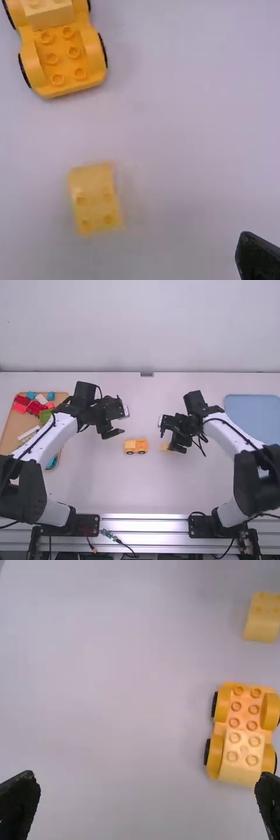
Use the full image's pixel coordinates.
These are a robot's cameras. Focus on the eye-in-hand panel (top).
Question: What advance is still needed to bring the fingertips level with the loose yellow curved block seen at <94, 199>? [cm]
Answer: 7.0

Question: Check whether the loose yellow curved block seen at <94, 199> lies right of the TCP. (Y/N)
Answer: N

